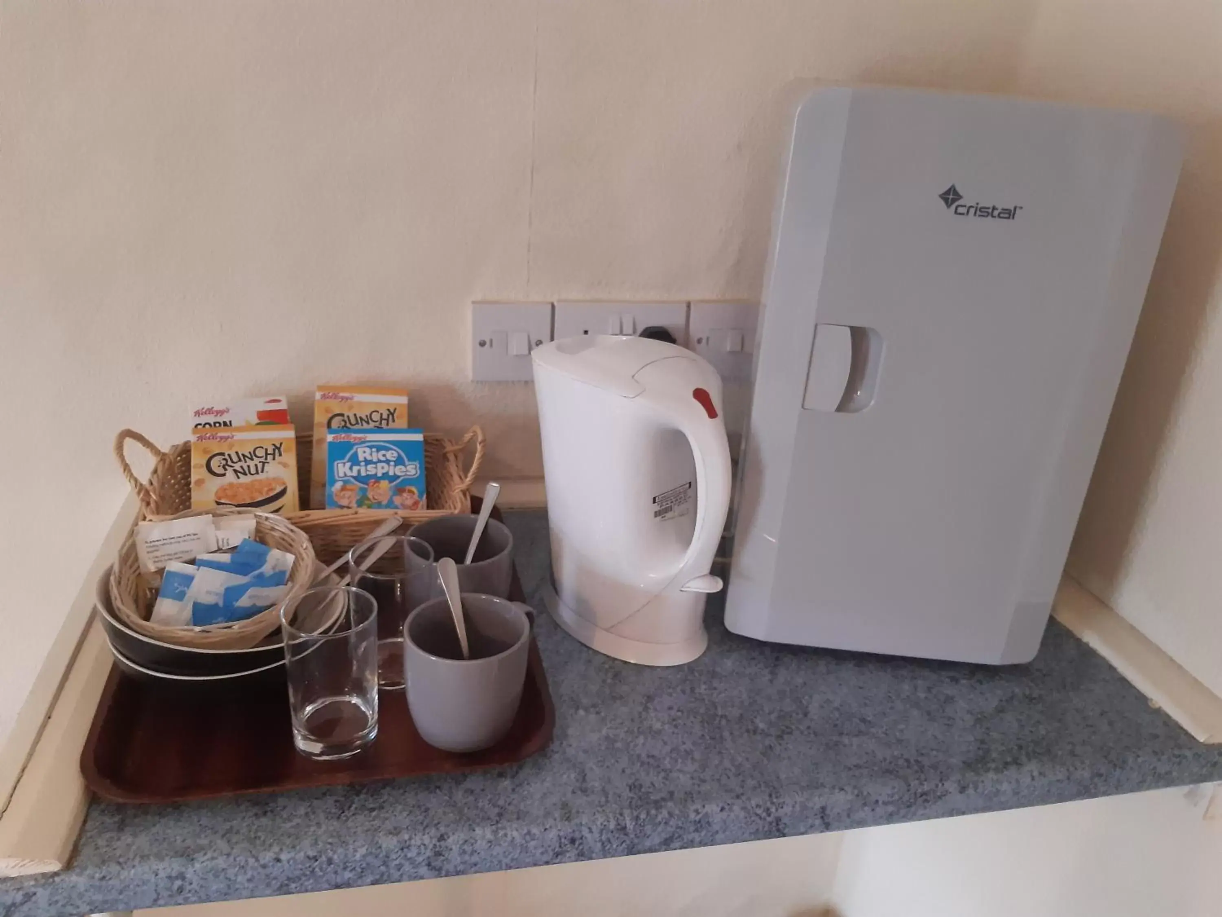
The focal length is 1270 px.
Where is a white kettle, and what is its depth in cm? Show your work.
Pixel: (632, 492)
Opposite edges: (620, 338), (644, 663)
Size in the image = sqrt((644 - 620)**2 + (663 - 338)**2) = 326 px
Physical size ~ 24.4 cm
Distance = focal length * physical size / size in the image = 1270 * 24.4 / 326 = 95.1 cm
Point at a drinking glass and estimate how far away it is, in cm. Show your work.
Pixel: (331, 670)
Opposite edges: (329, 586), (334, 758)
Size in the image = sqrt((334 - 329)**2 + (758 - 586)**2) = 172 px
Physical size ~ 12.0 cm
Distance = focal length * physical size / size in the image = 1270 * 12.0 / 172 = 88.6 cm
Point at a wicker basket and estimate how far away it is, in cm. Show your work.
Pixel: (313, 522)
Opposite edges: (130, 482), (467, 489)
Size in the image = sqrt((467 - 130)**2 + (489 - 482)**2) = 337 px
Physical size ~ 27.3 cm
Distance = focal length * physical size / size in the image = 1270 * 27.3 / 337 = 102.9 cm
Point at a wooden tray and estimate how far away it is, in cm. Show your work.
Pixel: (260, 740)
Opposite edges: (81, 754), (550, 729)
Size in the image = sqrt((550 - 81)**2 + (754 - 729)**2) = 470 px
Physical size ~ 31.8 cm
Distance = focal length * physical size / size in the image = 1270 * 31.8 / 470 = 85.9 cm
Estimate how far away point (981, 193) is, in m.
0.855
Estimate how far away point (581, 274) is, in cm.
111.4
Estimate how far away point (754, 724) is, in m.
0.920
